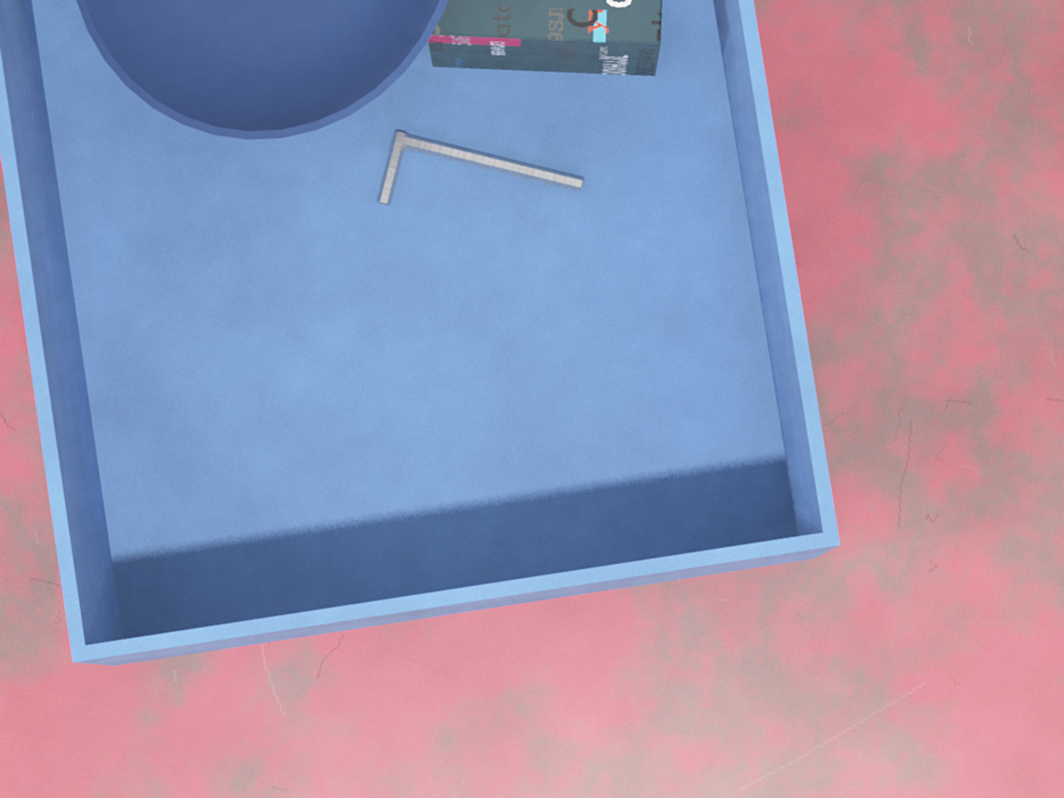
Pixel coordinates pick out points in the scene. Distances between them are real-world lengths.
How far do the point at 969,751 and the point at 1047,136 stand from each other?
0.229 meters

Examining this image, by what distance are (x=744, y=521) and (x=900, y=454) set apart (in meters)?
0.063

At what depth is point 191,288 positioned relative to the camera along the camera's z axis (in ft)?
4.511

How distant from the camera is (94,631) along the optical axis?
128.0 cm

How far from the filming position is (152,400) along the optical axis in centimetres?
137.2

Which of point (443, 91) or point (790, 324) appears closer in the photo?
point (790, 324)

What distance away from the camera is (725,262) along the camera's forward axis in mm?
1375

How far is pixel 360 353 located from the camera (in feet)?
4.504

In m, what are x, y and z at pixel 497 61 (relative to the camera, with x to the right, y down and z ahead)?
(-0.012, -0.123, 1.363)

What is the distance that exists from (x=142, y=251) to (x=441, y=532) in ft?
0.498

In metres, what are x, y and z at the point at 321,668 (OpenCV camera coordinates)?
(-0.077, 0.099, 1.366)

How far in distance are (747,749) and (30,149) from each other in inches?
13.32

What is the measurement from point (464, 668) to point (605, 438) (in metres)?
0.099

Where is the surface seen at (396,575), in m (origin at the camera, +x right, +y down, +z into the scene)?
(-0.050, 0.065, 1.366)

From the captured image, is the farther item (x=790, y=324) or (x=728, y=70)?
(x=728, y=70)

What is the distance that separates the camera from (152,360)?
1.373m

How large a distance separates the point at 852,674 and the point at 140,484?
27.0cm

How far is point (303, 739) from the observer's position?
1.364 meters

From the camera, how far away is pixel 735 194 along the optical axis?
4.518 ft

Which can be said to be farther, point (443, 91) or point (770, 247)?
point (443, 91)

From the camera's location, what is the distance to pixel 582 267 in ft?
4.512
